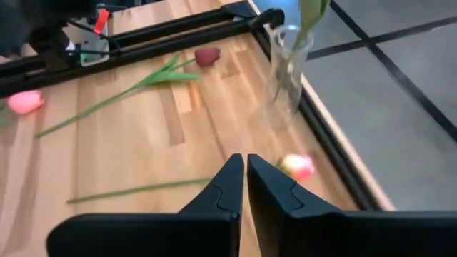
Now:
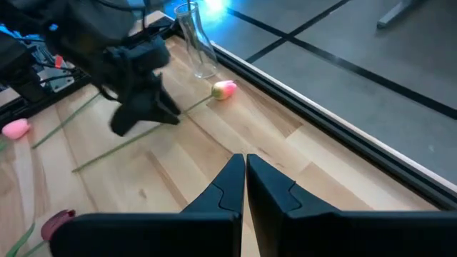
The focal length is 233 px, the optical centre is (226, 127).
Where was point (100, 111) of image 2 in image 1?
[126, 116]
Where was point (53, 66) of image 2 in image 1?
[92, 29]
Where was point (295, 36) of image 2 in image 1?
[377, 44]
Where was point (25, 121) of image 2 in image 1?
[38, 94]
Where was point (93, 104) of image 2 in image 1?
[122, 99]
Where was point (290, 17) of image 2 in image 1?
[381, 17]
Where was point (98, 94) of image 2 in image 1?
[133, 88]
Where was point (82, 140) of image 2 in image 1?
[93, 153]
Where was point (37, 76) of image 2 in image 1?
[66, 39]
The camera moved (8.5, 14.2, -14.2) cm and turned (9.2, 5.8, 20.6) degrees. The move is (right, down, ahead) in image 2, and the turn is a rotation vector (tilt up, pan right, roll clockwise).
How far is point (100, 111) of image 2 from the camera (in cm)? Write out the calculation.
Match in image 1: (126, 116)
Lens distortion: small
With the camera's turn undone = (126, 116) rotated by (-9.2, -5.8, -20.6) degrees = (105, 196)
Parallax in y = 196 - 111 = 85 px
Pixels from centre = 196 - 127 = 69 px
Depth = (focal length × move down - pixels from centre × move ahead) / parallax = (233 × 14.2 - 69 × (-14.2)) / 85 = (3308.6 - (-979.8)) / 85 = 4288.4 / 85 = 50.5 cm
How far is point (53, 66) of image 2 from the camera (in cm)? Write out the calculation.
Match in image 1: (92, 29)
Lens distortion: small
With the camera's turn undone = (92, 29) rotated by (-9.2, -5.8, -20.6) degrees = (44, 123)
Parallax in y = 123 - 66 = 57 px
Pixels from centre = 123 - 127 = -4 px
Depth = (focal length × move down - pixels from centre × move ahead) / parallax = (233 × 14.2 - (-4) × (-14.2)) / 57 = (3308.6 - 56.8) / 57 = 3251.8 / 57 = 57.0 cm
